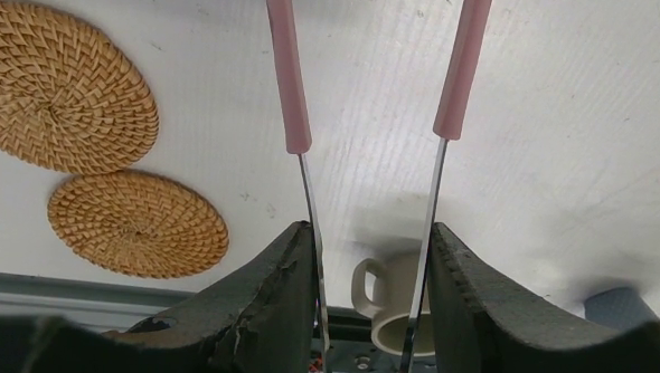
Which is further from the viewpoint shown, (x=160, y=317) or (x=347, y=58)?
(x=347, y=58)

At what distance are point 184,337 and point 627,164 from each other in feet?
0.933

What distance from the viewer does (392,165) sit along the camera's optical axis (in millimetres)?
276

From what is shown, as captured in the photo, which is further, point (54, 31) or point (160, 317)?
point (54, 31)

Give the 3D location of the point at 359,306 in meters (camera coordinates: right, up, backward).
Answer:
(0.019, -0.076, -0.308)

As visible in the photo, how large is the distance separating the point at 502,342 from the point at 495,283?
0.111ft

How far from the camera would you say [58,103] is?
0.244 m

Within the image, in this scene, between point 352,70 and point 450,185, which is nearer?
point 352,70

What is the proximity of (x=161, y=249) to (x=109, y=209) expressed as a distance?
0.047 meters

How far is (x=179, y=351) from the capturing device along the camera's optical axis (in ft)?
0.155

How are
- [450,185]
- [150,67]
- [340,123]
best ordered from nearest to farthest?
[150,67]
[340,123]
[450,185]

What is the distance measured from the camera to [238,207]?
30.6 cm

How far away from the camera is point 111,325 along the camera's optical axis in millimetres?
430

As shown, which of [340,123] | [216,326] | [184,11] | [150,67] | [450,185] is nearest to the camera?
[216,326]

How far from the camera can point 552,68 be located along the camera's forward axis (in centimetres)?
22.3

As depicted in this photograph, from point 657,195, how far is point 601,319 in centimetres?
12.8

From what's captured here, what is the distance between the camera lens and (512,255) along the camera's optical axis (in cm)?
34.0

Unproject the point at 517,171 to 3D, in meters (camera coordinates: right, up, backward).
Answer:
(0.111, 0.009, -0.277)

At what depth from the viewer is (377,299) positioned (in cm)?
31.5

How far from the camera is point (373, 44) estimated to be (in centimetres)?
21.8

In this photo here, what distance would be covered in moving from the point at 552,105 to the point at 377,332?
0.176 metres

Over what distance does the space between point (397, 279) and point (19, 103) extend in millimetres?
231

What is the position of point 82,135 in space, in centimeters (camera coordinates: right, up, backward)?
(-12.6, 2.6, -26.0)
